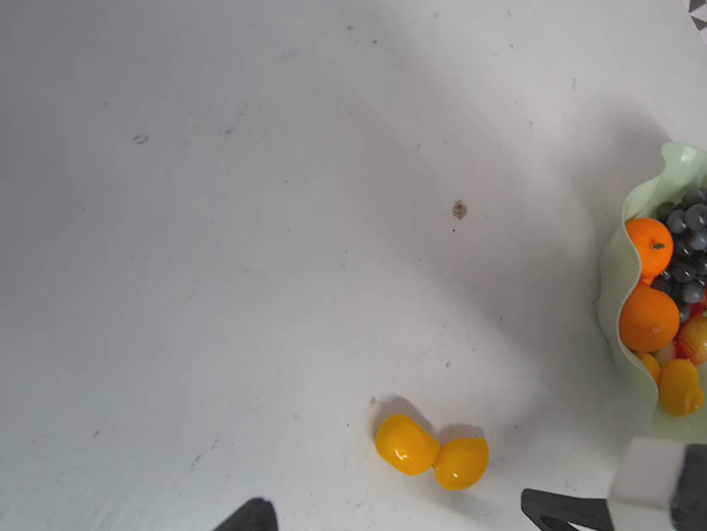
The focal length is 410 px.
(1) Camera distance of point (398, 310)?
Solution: 24.7 cm.
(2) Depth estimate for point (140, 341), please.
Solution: 20.4 cm.
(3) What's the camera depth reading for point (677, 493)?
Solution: 10.5 cm.
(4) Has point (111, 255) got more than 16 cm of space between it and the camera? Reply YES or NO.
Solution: YES.
